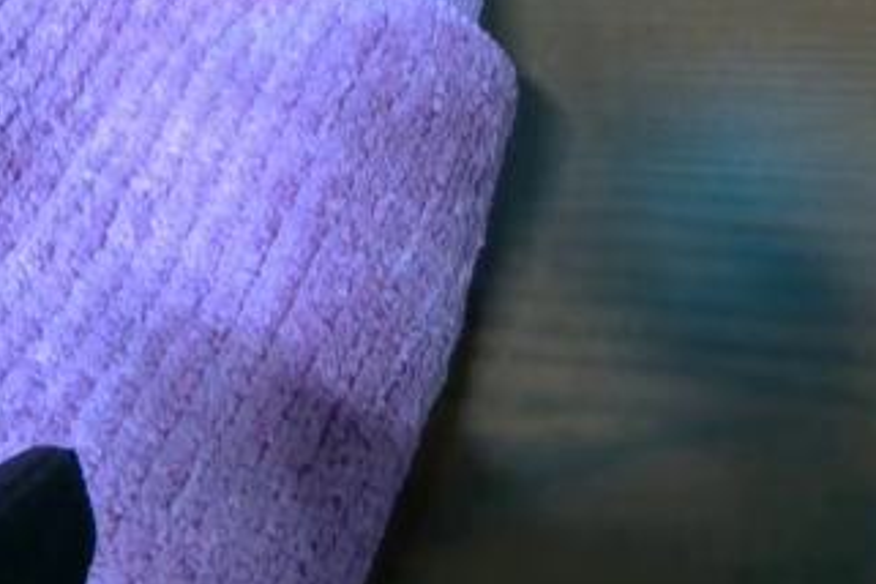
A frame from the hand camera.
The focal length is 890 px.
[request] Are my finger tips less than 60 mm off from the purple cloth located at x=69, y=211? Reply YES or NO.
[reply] NO
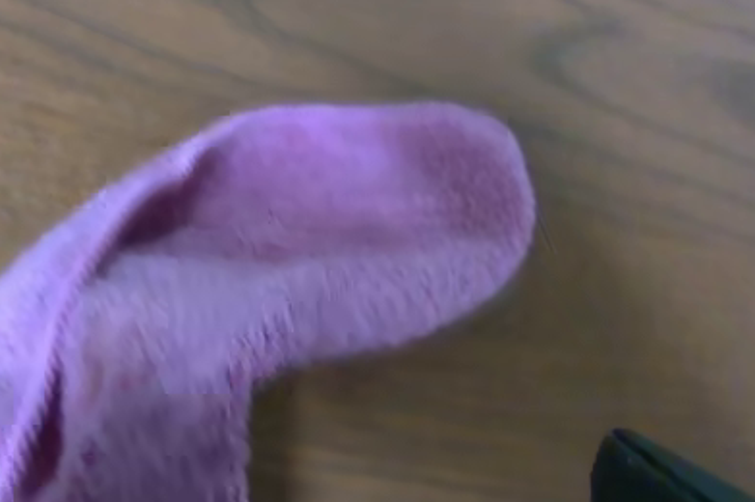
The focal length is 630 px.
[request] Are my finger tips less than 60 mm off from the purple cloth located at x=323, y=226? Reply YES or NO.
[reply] NO
